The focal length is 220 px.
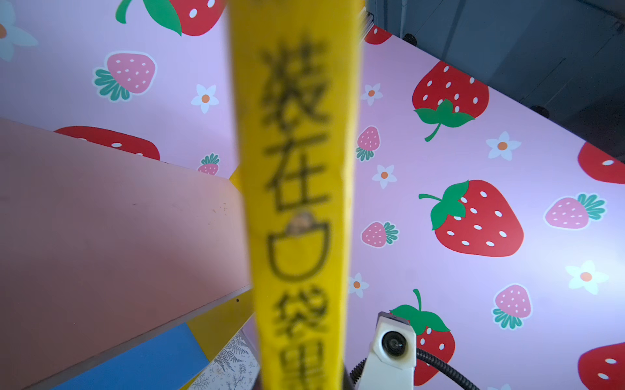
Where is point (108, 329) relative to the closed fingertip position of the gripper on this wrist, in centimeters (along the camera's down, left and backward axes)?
(1.6, 11.2, -3.2)

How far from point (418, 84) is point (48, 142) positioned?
0.72 m

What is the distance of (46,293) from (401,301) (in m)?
0.64

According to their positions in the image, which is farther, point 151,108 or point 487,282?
point 487,282

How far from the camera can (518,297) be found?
1.606ft

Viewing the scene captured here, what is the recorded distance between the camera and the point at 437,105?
1.872 ft

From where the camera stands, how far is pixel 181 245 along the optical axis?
212mm

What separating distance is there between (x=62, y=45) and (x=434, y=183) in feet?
2.40

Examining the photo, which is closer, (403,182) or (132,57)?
(132,57)

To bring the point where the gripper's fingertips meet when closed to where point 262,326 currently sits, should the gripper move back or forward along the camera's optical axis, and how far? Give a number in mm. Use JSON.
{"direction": "back", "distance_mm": 43}

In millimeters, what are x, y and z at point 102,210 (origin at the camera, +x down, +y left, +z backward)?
(4, 160, -174)

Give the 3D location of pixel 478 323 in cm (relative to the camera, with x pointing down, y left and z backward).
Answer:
(26.1, -41.4, -51.5)

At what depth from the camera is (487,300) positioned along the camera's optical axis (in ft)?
1.67

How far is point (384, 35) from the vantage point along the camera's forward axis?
2.111ft

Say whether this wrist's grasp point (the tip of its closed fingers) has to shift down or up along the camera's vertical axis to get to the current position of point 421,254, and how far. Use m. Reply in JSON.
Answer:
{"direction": "down", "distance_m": 0.070}

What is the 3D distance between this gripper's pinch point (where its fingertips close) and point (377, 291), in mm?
572

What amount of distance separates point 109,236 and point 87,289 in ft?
0.14

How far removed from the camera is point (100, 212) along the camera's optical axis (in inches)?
6.77

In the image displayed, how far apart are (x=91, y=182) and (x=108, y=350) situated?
0.444 feet

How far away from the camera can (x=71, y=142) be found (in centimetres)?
20.1

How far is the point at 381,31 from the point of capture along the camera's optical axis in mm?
649

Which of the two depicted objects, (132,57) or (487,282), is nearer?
(132,57)

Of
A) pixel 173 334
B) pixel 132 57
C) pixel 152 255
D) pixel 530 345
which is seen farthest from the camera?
pixel 530 345

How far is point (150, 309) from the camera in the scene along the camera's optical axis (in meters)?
0.15

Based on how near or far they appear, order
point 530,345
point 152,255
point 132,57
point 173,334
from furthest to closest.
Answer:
point 530,345, point 173,334, point 132,57, point 152,255

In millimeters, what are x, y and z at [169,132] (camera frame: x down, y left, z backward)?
(-150, 294, -481)

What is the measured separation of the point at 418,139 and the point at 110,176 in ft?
2.08
